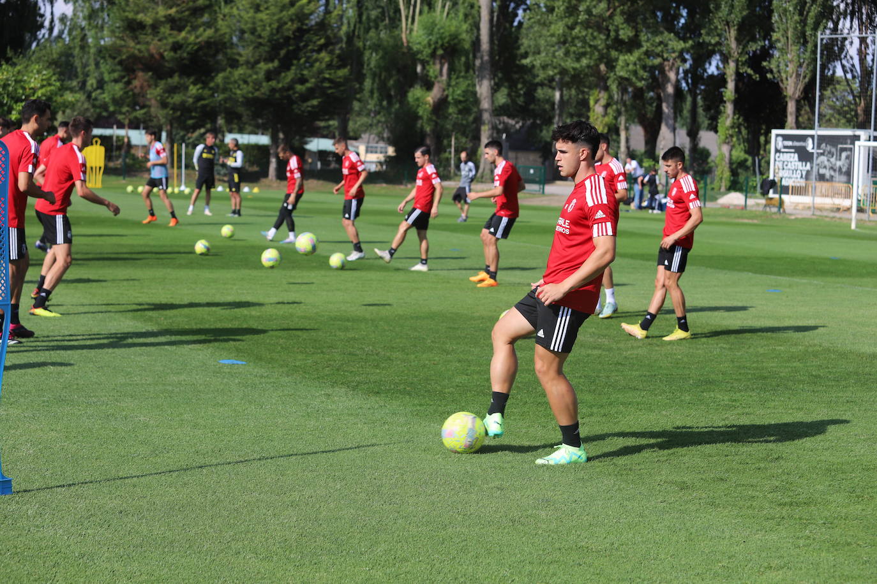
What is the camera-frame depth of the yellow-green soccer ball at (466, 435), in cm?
630.5
